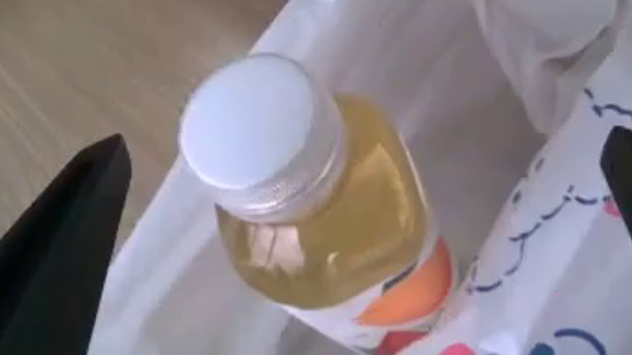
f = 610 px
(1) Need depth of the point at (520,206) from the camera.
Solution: That's 19.1 centimeters.
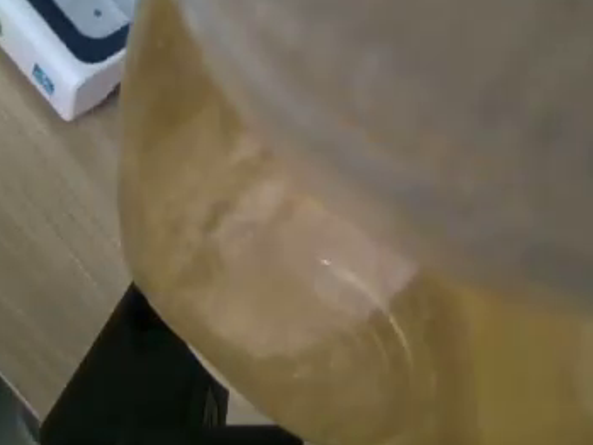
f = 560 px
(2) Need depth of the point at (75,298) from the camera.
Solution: That's 35.4 centimeters.
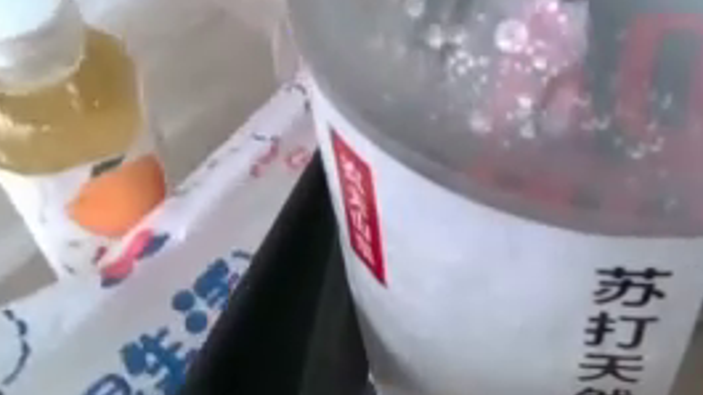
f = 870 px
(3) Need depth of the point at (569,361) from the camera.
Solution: That's 7.4 centimeters.
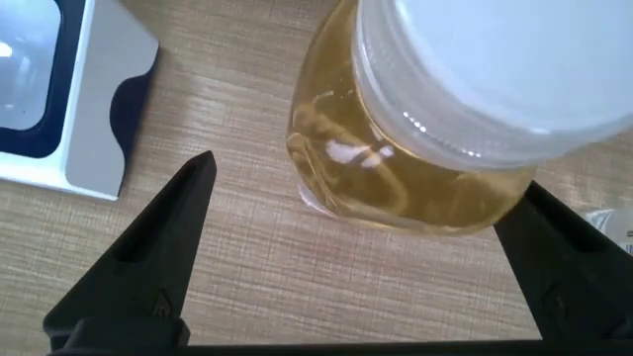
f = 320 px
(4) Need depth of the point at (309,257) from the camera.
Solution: That's 21.2 centimeters.
